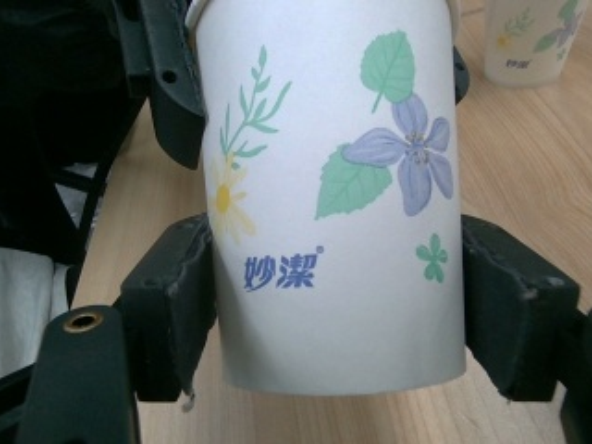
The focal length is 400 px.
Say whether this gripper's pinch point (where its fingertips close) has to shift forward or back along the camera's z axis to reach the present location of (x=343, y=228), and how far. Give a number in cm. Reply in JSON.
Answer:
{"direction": "back", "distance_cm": 3.8}

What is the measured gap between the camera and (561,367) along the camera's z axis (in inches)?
2.70

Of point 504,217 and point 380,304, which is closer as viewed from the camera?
point 380,304

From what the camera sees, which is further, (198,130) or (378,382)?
(198,130)

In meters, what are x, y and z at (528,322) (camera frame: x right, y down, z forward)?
(0.040, 0.017, 0.069)

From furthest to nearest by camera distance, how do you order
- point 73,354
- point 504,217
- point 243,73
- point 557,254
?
point 504,217
point 557,254
point 243,73
point 73,354

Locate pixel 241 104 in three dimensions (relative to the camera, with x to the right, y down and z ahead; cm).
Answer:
(-1.1, -2.4, 8.1)

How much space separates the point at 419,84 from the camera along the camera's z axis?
0.079 meters

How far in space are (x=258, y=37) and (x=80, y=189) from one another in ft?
4.441

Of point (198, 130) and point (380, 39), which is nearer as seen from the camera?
point (380, 39)

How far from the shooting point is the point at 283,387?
0.252 ft

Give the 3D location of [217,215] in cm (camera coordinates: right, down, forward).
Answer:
(-1.7, -0.1, 8.8)

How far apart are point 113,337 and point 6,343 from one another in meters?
0.254

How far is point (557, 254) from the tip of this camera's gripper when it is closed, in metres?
0.152

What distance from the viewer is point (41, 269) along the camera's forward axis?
1.090 ft

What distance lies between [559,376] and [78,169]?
151.5cm

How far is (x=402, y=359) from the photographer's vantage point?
75mm

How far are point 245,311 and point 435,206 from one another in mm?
44

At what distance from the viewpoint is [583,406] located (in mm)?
62

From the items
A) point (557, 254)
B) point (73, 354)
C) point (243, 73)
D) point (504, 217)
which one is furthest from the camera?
point (504, 217)

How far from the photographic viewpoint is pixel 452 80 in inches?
3.48

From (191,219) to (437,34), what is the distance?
2.68 inches

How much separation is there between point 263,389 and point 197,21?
0.273ft

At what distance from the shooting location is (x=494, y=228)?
9.2 centimetres

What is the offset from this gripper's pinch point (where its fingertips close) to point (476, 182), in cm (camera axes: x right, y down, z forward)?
(10.2, -3.1, 13.4)

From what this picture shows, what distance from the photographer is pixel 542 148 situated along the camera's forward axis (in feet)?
0.823

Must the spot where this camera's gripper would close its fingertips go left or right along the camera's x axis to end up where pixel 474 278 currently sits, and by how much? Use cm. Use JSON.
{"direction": "right", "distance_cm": 2.9}
